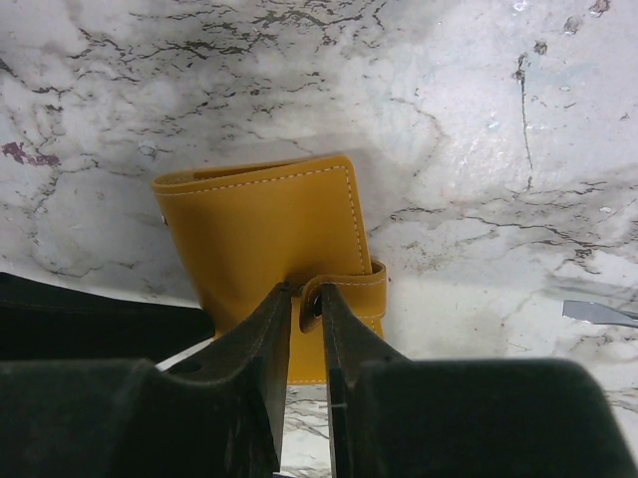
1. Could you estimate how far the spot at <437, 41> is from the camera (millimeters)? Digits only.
118
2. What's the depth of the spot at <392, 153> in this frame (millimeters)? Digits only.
137
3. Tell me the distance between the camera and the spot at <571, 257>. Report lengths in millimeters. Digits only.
146
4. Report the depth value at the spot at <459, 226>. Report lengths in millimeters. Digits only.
147
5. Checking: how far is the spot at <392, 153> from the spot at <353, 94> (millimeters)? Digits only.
24
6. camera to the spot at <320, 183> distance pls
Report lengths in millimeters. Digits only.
132
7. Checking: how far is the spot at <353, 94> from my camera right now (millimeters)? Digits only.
129
